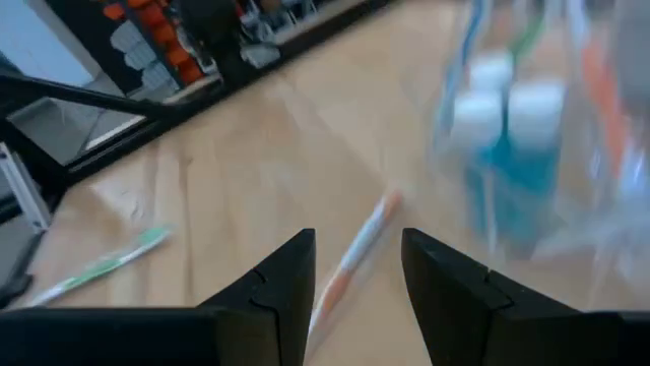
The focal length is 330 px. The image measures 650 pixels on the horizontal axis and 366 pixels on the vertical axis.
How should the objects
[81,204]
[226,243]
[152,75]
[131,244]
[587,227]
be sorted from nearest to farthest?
[587,227] < [226,243] < [131,244] < [81,204] < [152,75]

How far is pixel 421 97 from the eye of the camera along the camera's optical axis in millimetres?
359

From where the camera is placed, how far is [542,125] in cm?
14.5

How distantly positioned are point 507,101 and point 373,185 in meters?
0.145

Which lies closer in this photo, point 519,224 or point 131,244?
point 519,224

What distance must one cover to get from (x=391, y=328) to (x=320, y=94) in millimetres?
338

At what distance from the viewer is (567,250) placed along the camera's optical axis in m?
0.191

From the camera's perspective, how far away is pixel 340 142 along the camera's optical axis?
35.5cm

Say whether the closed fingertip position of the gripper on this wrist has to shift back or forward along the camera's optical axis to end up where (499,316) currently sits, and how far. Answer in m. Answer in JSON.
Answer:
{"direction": "back", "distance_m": 0.053}

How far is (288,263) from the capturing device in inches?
3.07

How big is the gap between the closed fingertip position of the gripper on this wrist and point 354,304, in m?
0.123

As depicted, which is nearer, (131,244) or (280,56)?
(131,244)

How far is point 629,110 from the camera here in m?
0.245

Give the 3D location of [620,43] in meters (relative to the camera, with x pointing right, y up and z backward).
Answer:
(0.209, 0.101, -0.232)

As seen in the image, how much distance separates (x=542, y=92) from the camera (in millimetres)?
152

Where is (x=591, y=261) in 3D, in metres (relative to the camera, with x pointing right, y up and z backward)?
(0.148, -0.043, -0.182)

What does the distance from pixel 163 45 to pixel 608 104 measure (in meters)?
2.714

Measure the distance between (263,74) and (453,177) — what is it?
17.14 inches

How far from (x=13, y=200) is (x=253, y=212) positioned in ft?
1.720

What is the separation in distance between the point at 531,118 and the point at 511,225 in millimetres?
93

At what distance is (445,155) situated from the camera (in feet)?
0.929

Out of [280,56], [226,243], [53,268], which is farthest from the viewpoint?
[280,56]

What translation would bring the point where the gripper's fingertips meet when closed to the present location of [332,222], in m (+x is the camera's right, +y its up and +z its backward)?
(-0.005, -0.012, -0.167)

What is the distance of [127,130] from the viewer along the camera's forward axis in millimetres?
594

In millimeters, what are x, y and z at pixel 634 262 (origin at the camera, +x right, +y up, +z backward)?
(164, -41, -174)

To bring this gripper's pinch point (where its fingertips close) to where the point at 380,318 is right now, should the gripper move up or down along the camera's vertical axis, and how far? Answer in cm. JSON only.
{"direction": "down", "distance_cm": 6.4}

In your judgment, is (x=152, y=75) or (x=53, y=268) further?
(x=152, y=75)
